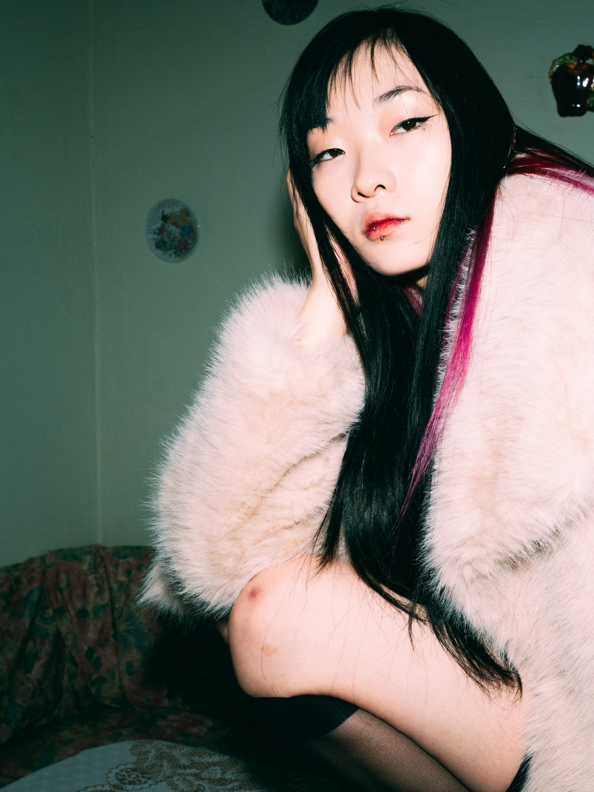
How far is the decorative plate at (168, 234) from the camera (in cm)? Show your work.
Edges: (172, 198), (172, 262)
Actual span: about 12.0 cm
Apparent span = 262 - 198 = 64 px
Focal length: about 920 px
Depth = focal length * actual span / apparent span = 920 * 12.0 / 64 = 172.5 cm
